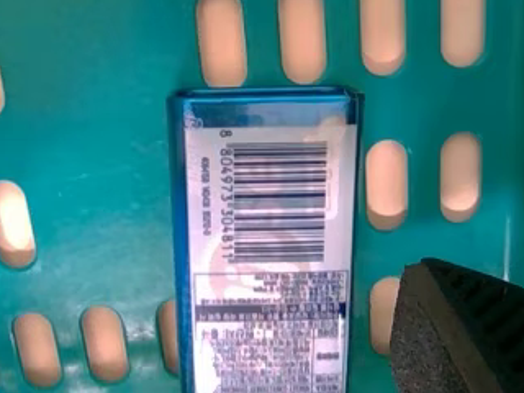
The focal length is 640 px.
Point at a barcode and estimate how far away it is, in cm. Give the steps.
Location: (279, 177)
Opposite edges: (277, 143), (277, 261)
Span in the image = 261 − 143 = 118 px
Actual span ≈ 2.7 cm
Distance = focal length × actual span / span in the image = 640 × 2.7 / 118 = 14.6 cm
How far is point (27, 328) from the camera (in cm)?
16.7
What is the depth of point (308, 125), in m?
0.136
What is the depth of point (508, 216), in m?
0.156
